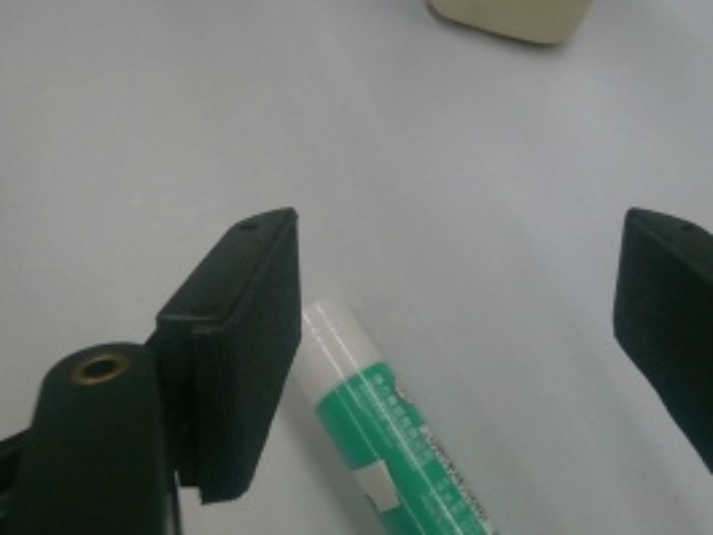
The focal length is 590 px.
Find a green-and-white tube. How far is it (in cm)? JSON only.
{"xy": [402, 420], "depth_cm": 15.9}
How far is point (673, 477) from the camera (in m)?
0.19
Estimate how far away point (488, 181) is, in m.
0.24
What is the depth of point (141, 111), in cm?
23.1
